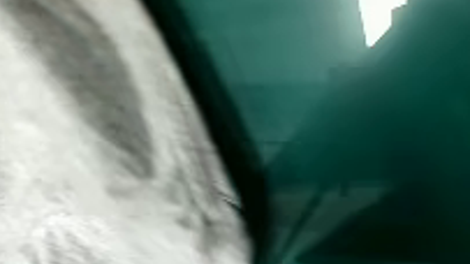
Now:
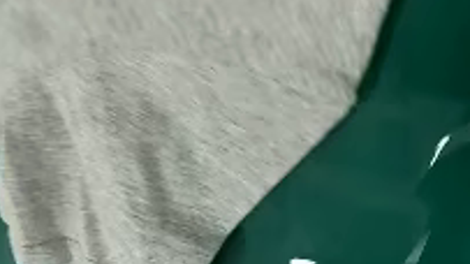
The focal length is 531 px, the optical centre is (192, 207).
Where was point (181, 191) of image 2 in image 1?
out of view
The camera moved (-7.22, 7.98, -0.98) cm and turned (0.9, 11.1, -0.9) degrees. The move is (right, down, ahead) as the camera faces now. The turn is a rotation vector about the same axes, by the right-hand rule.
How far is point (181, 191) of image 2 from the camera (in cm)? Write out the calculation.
In image 1: out of view, so can't triangulate
Depth by eye ~ 28.0 cm
